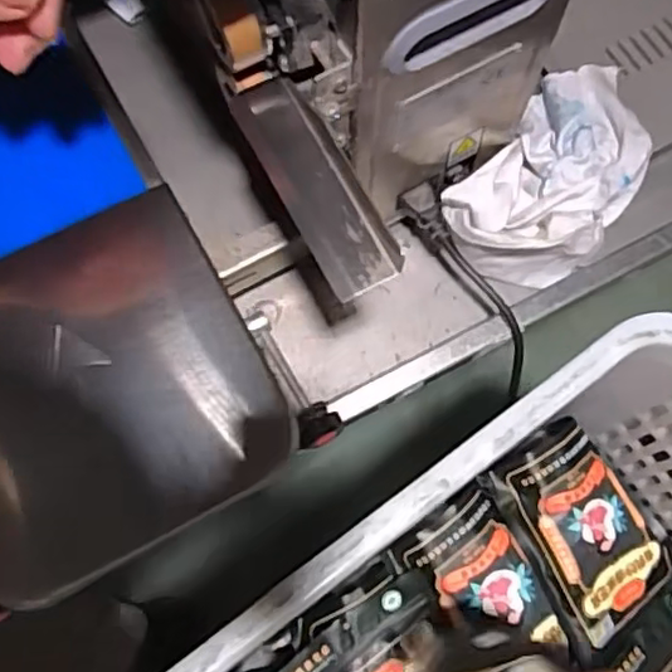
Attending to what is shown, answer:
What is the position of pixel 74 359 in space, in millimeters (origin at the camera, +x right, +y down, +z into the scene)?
(-121, 11, 358)

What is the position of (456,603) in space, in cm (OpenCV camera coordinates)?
(9.1, 20.3, 58.2)

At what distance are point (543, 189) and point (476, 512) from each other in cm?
24.9

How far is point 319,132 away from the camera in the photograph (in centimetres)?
38.6

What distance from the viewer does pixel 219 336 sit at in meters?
0.364

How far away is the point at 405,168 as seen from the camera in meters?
0.542

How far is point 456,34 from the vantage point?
386 millimetres

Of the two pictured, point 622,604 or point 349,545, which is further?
point 622,604

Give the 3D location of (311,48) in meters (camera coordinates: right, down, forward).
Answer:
(-0.012, -0.139, 0.377)

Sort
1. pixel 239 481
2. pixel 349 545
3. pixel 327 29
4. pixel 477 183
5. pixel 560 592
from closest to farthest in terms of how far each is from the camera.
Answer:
pixel 239 481 < pixel 327 29 < pixel 349 545 < pixel 477 183 < pixel 560 592

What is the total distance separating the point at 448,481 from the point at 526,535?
20.6 centimetres

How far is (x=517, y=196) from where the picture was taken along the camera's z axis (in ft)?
1.859

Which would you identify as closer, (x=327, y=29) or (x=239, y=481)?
(x=239, y=481)

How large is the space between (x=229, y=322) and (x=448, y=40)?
179 millimetres

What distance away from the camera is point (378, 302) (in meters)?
0.559

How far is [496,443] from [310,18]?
0.804ft

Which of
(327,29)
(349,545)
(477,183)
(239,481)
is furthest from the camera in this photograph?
(477,183)

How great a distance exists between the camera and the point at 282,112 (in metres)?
0.424

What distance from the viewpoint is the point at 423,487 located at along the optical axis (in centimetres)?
43.2

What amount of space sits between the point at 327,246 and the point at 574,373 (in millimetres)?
174

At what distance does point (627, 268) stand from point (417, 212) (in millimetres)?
159

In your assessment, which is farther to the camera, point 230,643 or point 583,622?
point 583,622

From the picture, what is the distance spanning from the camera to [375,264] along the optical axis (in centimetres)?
37.0
